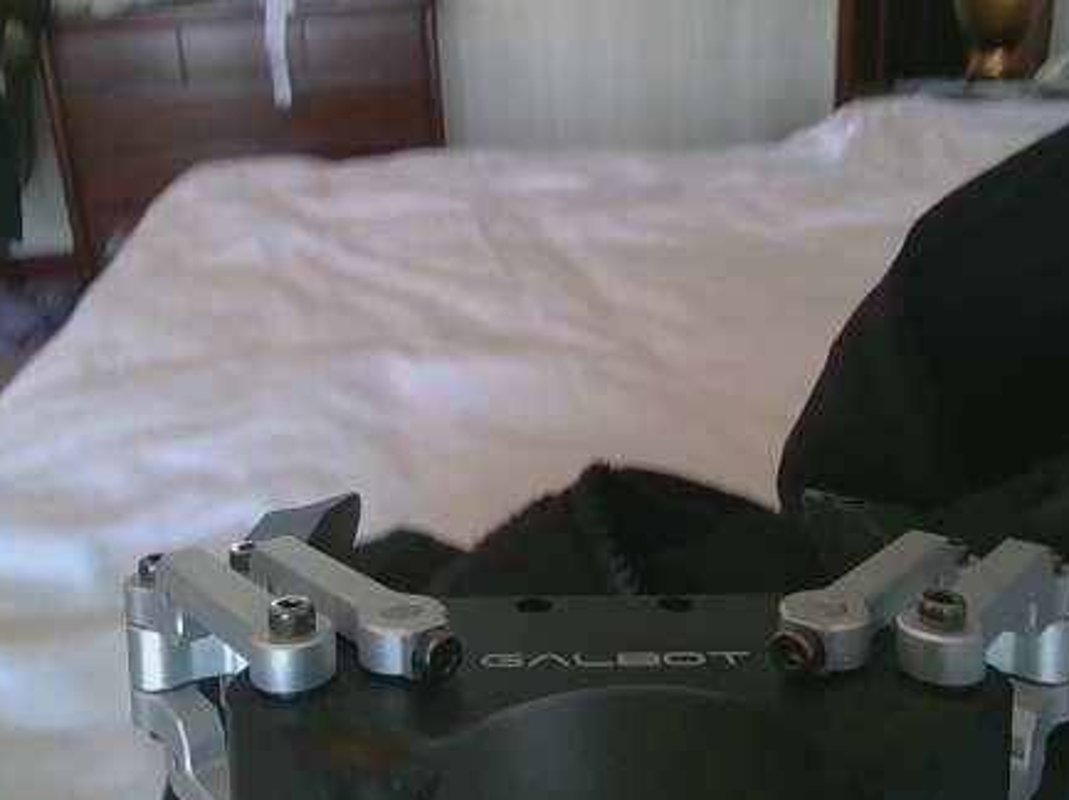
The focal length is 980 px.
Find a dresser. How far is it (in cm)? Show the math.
Position in the image: (159, 92)
Edge pixels: (61, 145), (443, 115)
Size in pixels = sqrt((443 - 61)^2 + (145 - 115)^2) = 383 px
Actual size: about 114.0 cm
Distance from the camera = focal length * actual size / size in pixels = 980 * 114.0 / 383 = 291.7 cm
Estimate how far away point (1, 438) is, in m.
0.638
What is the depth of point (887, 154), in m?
1.537
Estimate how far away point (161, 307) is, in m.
0.891
